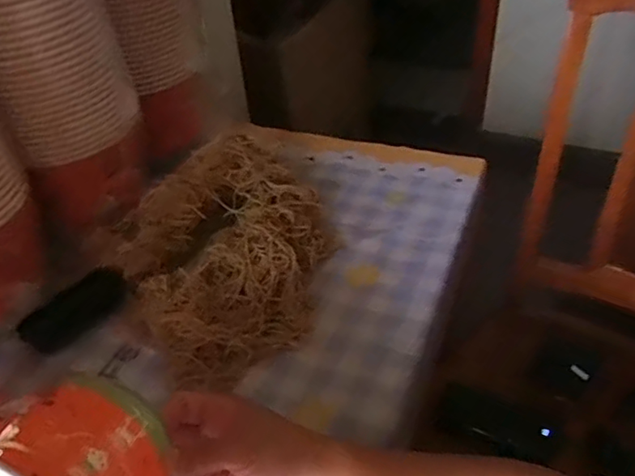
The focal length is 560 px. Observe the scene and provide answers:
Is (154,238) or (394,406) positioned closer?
(394,406)

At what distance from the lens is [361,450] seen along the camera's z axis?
428 millimetres

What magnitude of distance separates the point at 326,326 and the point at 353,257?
0.385ft

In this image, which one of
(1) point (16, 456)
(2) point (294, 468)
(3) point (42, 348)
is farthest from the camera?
(3) point (42, 348)

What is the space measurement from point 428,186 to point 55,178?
0.475 metres

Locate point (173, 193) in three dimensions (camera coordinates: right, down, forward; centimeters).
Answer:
(-16.7, -5.2, 66.0)

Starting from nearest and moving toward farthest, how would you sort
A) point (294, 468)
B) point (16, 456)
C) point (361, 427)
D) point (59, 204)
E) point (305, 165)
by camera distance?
point (16, 456) → point (294, 468) → point (361, 427) → point (59, 204) → point (305, 165)

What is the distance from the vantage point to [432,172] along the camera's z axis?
0.809m

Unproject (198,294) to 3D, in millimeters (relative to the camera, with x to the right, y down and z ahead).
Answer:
(-119, 57, 571)

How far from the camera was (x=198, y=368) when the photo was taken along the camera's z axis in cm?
53.8

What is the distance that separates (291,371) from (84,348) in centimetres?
22.1

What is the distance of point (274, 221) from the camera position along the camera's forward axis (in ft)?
2.115

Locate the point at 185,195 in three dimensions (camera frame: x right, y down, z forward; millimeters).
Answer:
(-153, -49, 657)

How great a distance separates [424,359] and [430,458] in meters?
0.143

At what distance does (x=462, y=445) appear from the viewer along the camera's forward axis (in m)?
0.804

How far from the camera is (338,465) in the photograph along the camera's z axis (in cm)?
40.7

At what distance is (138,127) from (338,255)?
0.287 meters

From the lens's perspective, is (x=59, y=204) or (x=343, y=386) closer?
(x=343, y=386)

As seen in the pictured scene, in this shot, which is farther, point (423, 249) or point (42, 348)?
point (423, 249)

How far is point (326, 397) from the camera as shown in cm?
52.8

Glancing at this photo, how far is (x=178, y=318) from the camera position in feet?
1.761

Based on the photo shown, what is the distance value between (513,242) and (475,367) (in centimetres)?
64.3

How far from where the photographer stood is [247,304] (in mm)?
576
